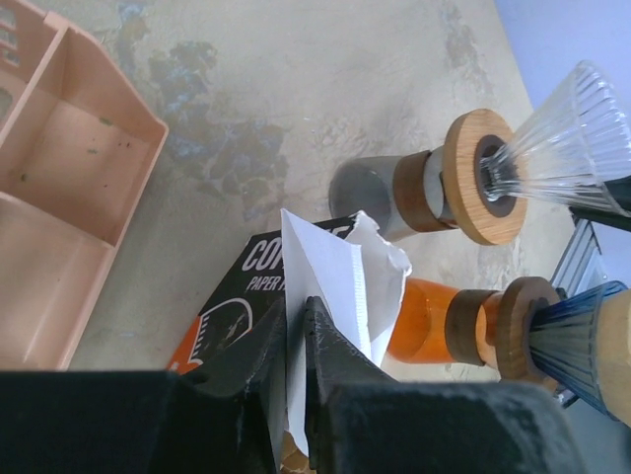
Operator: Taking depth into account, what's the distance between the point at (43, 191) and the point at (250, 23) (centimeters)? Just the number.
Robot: 21.6
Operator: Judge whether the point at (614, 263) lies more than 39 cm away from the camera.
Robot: Yep.
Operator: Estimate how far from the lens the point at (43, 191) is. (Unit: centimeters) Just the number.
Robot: 23.2
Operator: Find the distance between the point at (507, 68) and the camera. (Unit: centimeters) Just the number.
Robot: 60.9
